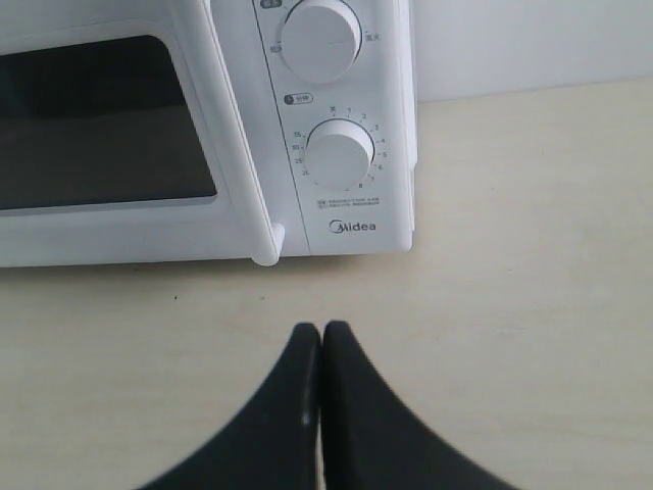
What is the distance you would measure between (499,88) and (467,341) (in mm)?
399

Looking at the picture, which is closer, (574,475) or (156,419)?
(574,475)

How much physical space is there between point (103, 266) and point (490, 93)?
0.48 metres

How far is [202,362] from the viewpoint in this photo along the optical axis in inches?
13.68

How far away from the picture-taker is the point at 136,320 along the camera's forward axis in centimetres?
39.6

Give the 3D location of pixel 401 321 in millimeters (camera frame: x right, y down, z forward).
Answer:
(53, 66, 346)

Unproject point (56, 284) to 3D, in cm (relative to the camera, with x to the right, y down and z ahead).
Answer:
(-24.0, 5.3, 45.4)

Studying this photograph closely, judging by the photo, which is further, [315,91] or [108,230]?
[108,230]

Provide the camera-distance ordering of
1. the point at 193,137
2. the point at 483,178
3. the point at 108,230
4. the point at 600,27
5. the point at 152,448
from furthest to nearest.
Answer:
the point at 600,27 > the point at 483,178 > the point at 108,230 > the point at 193,137 > the point at 152,448

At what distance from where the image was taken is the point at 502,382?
0.963ft

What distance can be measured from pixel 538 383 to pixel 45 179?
15.06 inches

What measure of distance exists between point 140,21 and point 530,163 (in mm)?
357

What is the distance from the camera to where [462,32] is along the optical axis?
58.4 cm

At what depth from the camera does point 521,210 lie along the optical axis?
1.384 feet

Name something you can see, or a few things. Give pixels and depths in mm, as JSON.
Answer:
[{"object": "dials", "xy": [337, 153], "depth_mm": 324}]

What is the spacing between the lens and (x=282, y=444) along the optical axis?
0.226ft

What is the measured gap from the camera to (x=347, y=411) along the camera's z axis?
0.259 feet

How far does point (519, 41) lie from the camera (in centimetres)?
58.0
